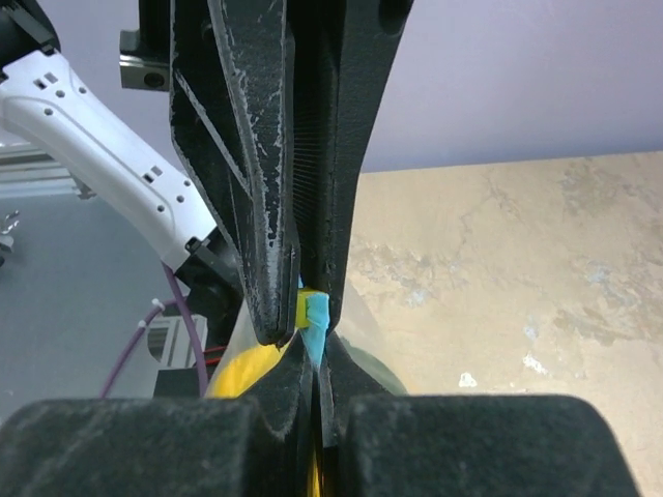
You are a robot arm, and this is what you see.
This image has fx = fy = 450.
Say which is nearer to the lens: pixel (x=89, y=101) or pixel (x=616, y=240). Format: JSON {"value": "pixel (x=89, y=101)"}
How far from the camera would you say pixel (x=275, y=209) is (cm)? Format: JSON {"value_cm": 10.3}
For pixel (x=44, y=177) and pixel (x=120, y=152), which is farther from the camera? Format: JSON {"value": "pixel (x=44, y=177)"}
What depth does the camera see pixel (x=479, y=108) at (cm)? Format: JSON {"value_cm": 63.8}
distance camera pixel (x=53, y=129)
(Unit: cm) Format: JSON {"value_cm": 34.3}
